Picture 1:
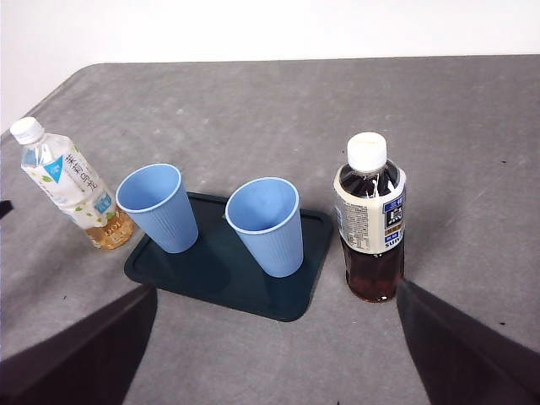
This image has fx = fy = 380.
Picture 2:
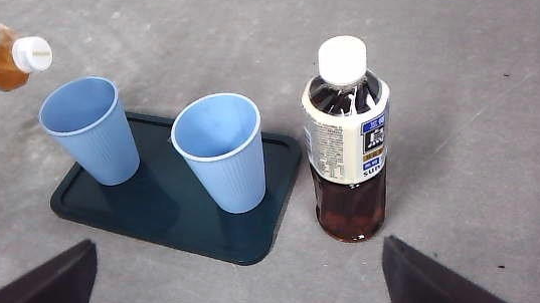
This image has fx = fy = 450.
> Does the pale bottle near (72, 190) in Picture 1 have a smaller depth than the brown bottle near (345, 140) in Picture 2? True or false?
false
